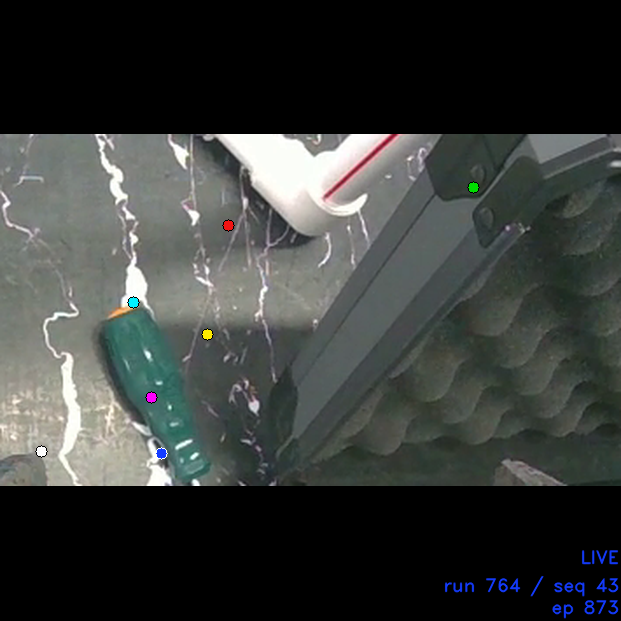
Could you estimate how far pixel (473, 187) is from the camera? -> About 200 mm
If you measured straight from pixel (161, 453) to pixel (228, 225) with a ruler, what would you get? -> About 126 mm
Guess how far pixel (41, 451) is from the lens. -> About 344 mm
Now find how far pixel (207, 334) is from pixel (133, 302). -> About 41 mm
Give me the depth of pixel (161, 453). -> About 366 mm
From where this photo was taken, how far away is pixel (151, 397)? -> About 350 mm
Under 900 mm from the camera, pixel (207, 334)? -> Yes
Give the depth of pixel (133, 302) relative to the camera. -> About 378 mm
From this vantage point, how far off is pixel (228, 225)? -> About 409 mm
